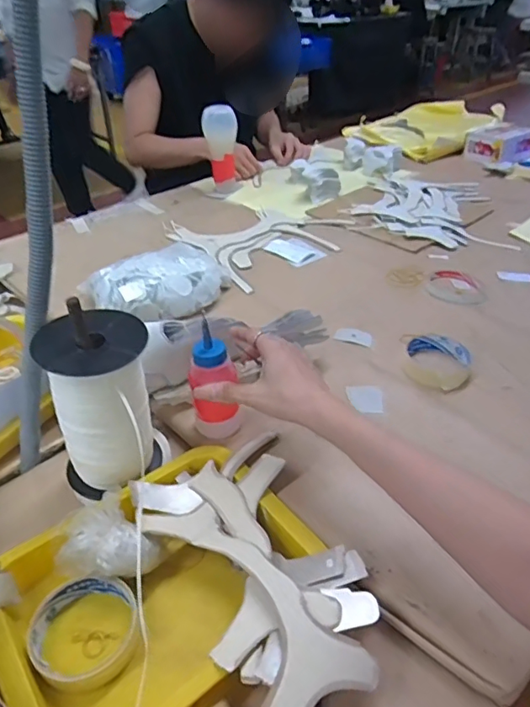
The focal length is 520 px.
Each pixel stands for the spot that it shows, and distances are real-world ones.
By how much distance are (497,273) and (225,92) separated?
895 millimetres

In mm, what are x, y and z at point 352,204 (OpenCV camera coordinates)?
(175, -295, 1024)

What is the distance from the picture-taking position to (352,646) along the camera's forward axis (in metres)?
0.377

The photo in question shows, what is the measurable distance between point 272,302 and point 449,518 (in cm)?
46.9

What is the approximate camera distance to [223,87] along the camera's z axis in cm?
134.6

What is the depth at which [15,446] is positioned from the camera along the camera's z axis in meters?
0.562

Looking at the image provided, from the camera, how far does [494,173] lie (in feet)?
4.060

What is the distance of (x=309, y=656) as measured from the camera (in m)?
0.366

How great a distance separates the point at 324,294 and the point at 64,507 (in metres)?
0.479

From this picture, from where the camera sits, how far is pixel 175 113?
4.329ft

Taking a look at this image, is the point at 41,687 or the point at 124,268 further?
the point at 124,268

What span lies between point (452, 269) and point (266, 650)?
0.667 m

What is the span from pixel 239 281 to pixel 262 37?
2.475 feet

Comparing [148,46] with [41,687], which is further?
[148,46]

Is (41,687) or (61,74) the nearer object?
(41,687)

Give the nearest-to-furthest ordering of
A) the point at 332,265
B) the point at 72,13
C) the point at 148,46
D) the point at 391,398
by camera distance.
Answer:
the point at 391,398 → the point at 332,265 → the point at 148,46 → the point at 72,13

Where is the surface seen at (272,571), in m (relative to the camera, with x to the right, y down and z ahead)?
(0.007, 0.180, 0.424)

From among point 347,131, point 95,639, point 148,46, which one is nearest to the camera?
point 95,639

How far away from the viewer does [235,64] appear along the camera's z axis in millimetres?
1290

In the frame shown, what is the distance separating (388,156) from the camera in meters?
1.187

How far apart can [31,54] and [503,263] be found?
0.767m

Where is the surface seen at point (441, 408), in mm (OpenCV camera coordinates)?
(206, 65, 604)

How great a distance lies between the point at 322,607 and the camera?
39.5 cm
